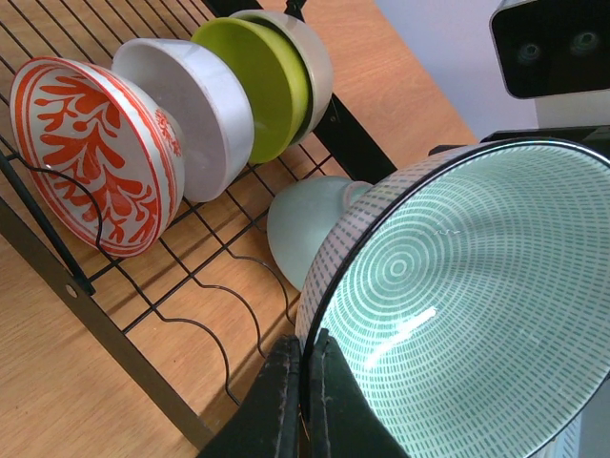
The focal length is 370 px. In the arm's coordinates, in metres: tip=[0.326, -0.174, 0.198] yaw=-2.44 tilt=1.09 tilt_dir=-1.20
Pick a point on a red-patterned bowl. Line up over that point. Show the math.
Red-patterned bowl: at (91, 157)
Going straight down, the gripper lands at: (165, 401)
Offset right in the image ≈ -0.075 m
Offset up in the image ≈ 0.147 m
Image right, in the arm's axes = (cos(yaw), sin(yaw)) = (cos(-2.44), sin(-2.44)) = (-0.764, -0.645)
Image up, in the arm's axes = (-sin(yaw), cos(yaw)) = (0.645, -0.764)
Move = offset right × image right + offset up × image up = -0.075 × (-0.764, -0.645) + 0.147 × (0.645, -0.764) = (0.152, -0.064) m
New position = tip + move = (0.326, -0.174) + (0.152, -0.064) = (0.478, -0.238) m
Length of the move = √(0.152² + (-0.064)²) = 0.165 m
Lined up before the move (within 0.02 m)? 0.165 ≥ 0.02, so no
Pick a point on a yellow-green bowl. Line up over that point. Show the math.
Yellow-green bowl: at (256, 85)
Going straight down, the gripper lands at: (165, 401)
Offset right in the image ≈ 0.014 m
Offset up in the image ≈ 0.215 m
Image right, in the arm's axes = (cos(yaw), sin(yaw)) = (cos(-2.44), sin(-2.44)) = (-0.764, -0.645)
Image up, in the arm's axes = (-sin(yaw), cos(yaw)) = (0.645, -0.764)
Move = offset right × image right + offset up × image up = 0.014 × (-0.764, -0.645) + 0.215 × (0.645, -0.764) = (0.128, -0.173) m
New position = tip + move = (0.326, -0.174) + (0.128, -0.173) = (0.454, -0.347) m
Length of the move = √(0.128² + (-0.173)²) = 0.215 m
Lined up before the move (within 0.02 m)? 0.215 ≥ 0.02, so no
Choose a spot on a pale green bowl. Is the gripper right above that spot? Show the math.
Pale green bowl: at (457, 315)
Going straight down, the gripper lands at: (165, 401)
Offset right in the image ≈ 0.079 m
Offset up in the image ≈ 0.028 m
Image right, in the arm's axes = (cos(yaw), sin(yaw)) = (cos(-2.44), sin(-2.44)) = (-0.764, -0.645)
Image up, in the arm's axes = (-sin(yaw), cos(yaw)) = (0.645, -0.764)
Move = offset right × image right + offset up × image up = 0.079 × (-0.764, -0.645) + 0.028 × (0.645, -0.764) = (-0.042, -0.072) m
New position = tip + move = (0.326, -0.174) + (-0.042, -0.072) = (0.284, -0.246) m
Length of the move = √((-0.042)² + (-0.072)²) = 0.083 m
Lined up (within 0.02 m)? 0.083 ≥ 0.02, so no
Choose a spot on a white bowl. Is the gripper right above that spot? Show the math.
White bowl: at (205, 115)
Going straight down, the gripper lands at: (165, 401)
Offset right in the image ≈ -0.020 m (measured parallel to the ground, though from here the point appears right of the landing spot)
Offset up in the image ≈ 0.149 m
Image right, in the arm's axes = (cos(yaw), sin(yaw)) = (cos(-2.44), sin(-2.44)) = (-0.764, -0.645)
Image up, in the arm's axes = (-sin(yaw), cos(yaw)) = (0.645, -0.764)
Move = offset right × image right + offset up × image up = -0.020 × (-0.764, -0.645) + 0.149 × (0.645, -0.764) = (0.111, -0.101) m
New position = tip + move = (0.326, -0.174) + (0.111, -0.101) = (0.437, -0.275) m
Length of the move = √(0.111² + (-0.101)²) = 0.150 m
Lined up (within 0.02 m)? 0.150 ≥ 0.02, so no
